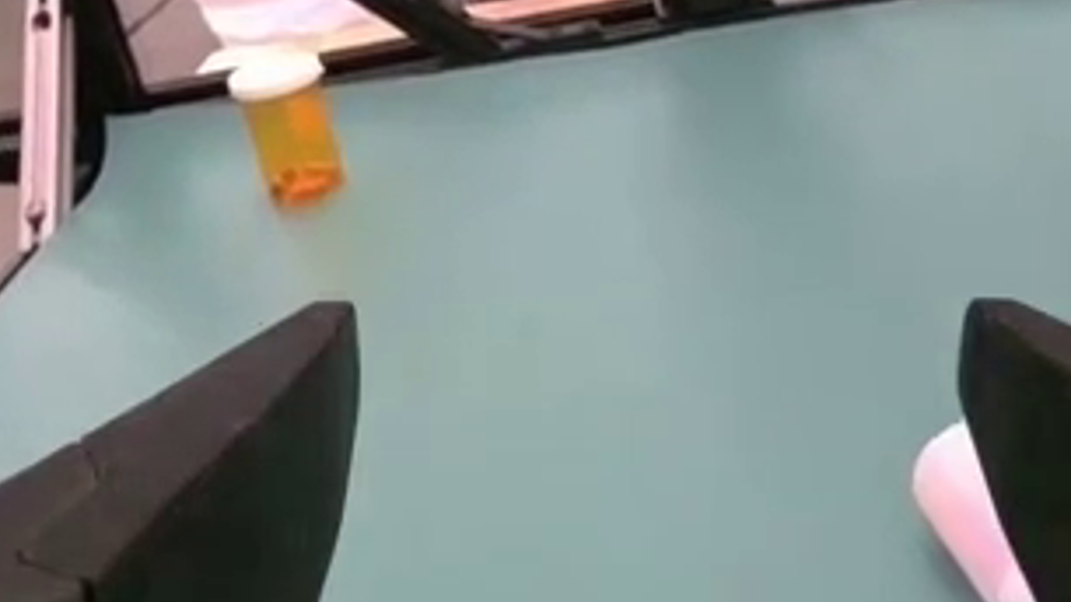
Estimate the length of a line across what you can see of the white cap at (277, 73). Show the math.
Actual size ~ 4.5 cm
Endpoints: (232, 73), (320, 73)
Size in the image = 320 - 232 = 88 px
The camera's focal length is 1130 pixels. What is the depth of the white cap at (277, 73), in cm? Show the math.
Distance = focal length * actual size / size in the image = 1130 * 4.5 / 88 = 57.8 cm
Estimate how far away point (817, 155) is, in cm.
49.9
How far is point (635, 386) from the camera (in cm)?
37.6
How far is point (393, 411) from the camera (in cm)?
38.8
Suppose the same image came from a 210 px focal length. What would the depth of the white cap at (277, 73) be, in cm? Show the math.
Distance = focal length * actual size / size in the image = 210 * 4.5 / 88 = 10.7 cm
